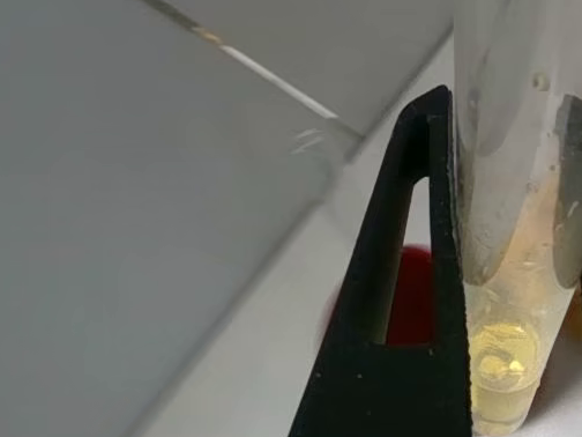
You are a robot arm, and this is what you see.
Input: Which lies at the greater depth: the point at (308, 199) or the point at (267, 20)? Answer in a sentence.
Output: The point at (308, 199) sits farther back.
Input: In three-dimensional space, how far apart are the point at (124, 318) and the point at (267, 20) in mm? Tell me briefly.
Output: Close to 207 millimeters.
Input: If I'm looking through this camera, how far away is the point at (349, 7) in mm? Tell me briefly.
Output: Roughly 441 millimeters from the viewpoint.
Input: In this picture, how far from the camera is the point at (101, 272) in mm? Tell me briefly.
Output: Estimated at 470 millimeters.
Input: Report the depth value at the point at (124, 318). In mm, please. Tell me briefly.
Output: Looks like 500 millimeters.
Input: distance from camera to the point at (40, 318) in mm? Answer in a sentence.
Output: The point at (40, 318) sits about 471 millimeters away.
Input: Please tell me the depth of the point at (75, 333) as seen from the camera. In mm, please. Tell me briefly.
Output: About 488 millimeters from the camera.
